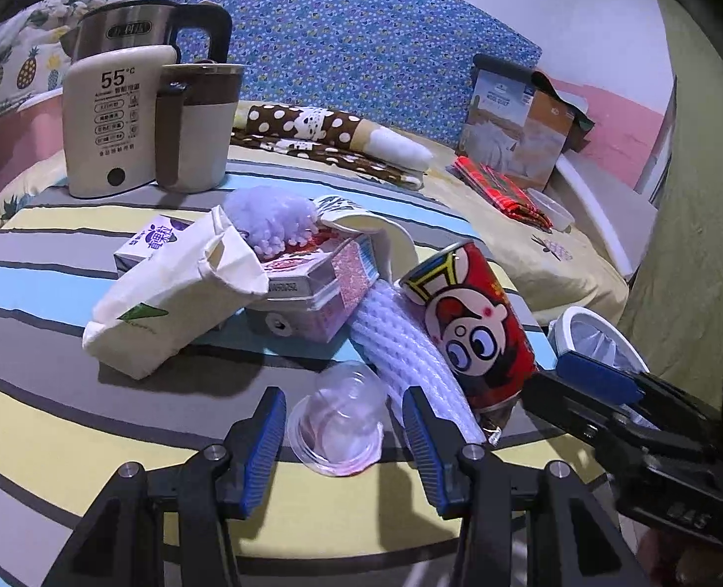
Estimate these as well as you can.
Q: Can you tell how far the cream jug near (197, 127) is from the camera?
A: Roughly 0.213 metres from the viewpoint.
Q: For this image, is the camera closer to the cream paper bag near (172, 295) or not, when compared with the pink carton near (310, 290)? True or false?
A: True.
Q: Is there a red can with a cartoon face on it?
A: Yes, a red can with a cartoon face is lying among the items.
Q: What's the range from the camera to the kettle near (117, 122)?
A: I'd say 0.185 metres.
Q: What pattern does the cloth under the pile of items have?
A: Wide coloured stripes with dark lines
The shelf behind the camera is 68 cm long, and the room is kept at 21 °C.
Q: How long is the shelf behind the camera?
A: The shelf behind the camera is 68 cm long.
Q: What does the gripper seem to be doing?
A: Picking up a clear plastic cup
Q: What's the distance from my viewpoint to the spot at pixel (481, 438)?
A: Its depth is about 0.122 metres.
